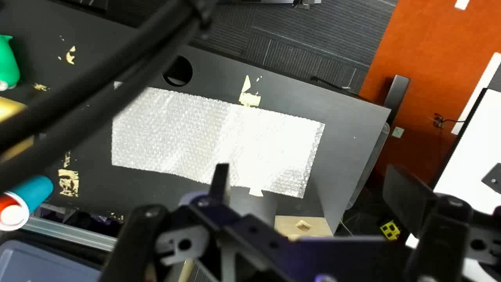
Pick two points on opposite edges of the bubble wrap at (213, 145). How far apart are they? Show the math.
Physical span: about 21.9 cm
Edge pixels: (206, 183), (223, 102)
Span in the image = sqrt((223 - 206)^2 + (183 - 102)^2) = 83 px
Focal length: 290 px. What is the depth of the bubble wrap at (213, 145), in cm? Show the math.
Depth = focal length * physical span / span in the image = 290 * 21.9 / 83 = 76.5 cm
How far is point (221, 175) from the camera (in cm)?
13.9
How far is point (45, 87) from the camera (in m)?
0.68
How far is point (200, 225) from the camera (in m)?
0.11
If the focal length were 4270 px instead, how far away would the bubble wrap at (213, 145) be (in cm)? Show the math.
Depth = focal length * physical span / span in the image = 4270 * 21.9 / 83 = 1126.7 cm
